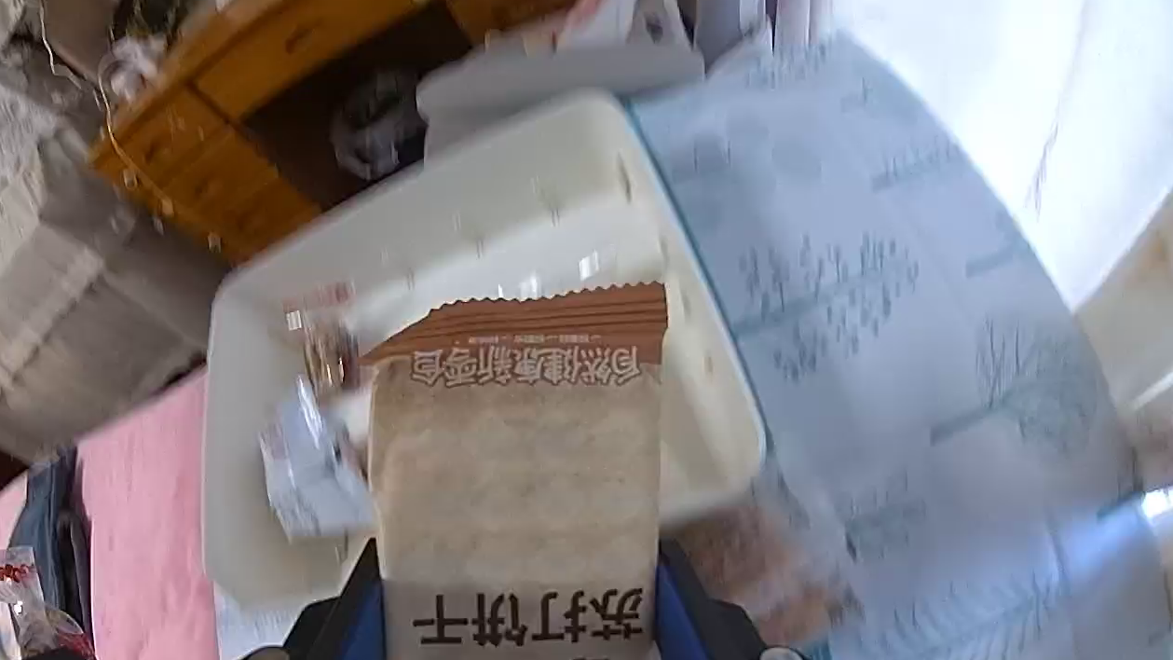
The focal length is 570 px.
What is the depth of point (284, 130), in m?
1.113
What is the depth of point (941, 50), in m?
0.258
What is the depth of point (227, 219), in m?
1.155
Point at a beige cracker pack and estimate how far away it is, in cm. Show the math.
Pixel: (512, 414)
Edges: (382, 570), (655, 563)
Size in the image = √((655 − 382)² + (570 − 563)²) = 273 px
Real size ≈ 5.2 cm
Distance = focal length × real size / size in the image = 570 × 5.2 / 273 = 10.9 cm
